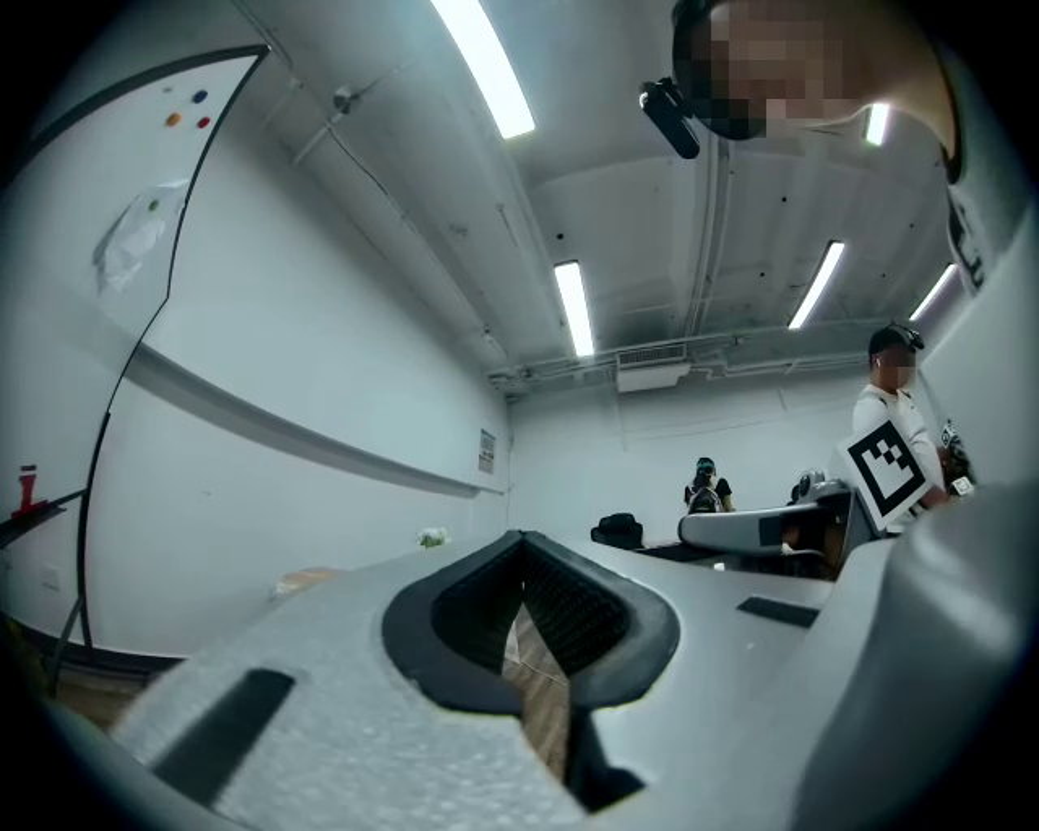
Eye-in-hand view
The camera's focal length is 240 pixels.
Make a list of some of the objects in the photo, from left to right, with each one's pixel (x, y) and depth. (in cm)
fluorescent ceiling light: [567, 275]; 173.9 cm
black office chair: [622, 531]; 235.2 cm
white air conditioner: [640, 369]; 293.6 cm

